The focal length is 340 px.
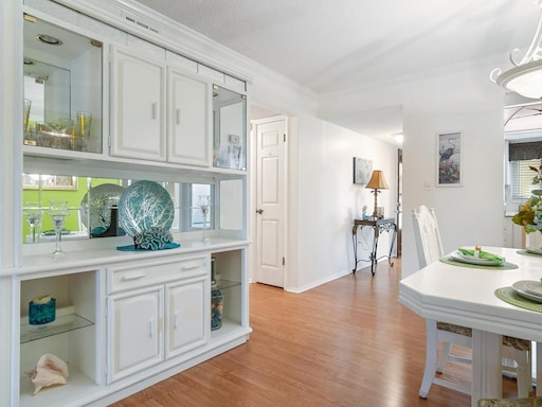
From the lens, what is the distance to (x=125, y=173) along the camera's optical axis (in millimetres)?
2292

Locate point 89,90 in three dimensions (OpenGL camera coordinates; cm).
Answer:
(-102, 64, -195)

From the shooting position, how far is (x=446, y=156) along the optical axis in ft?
11.6

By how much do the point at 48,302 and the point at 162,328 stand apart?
0.62 m

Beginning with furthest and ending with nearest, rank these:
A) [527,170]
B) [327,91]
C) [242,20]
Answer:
[527,170] → [327,91] → [242,20]

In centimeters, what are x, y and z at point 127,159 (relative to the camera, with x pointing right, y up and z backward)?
(-83, 26, -199)

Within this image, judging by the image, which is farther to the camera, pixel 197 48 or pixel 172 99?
pixel 197 48

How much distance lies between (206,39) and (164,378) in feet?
8.78

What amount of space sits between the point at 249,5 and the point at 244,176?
1252 millimetres

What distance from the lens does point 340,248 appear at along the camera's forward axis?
16.2ft

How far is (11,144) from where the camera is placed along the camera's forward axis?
1537 millimetres

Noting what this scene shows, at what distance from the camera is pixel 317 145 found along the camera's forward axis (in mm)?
4413

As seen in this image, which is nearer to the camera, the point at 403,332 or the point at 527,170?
the point at 403,332

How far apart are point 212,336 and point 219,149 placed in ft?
4.53

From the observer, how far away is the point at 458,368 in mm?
2169

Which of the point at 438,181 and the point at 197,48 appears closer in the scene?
the point at 197,48

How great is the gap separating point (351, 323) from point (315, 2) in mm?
2617

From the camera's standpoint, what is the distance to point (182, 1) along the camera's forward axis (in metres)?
2.43

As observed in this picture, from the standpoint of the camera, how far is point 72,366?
200cm

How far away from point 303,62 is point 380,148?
3234mm

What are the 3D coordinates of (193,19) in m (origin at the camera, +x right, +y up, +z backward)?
(-0.61, 1.45, -2.68)

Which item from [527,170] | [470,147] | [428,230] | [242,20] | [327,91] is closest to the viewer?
[428,230]

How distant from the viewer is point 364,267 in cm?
547
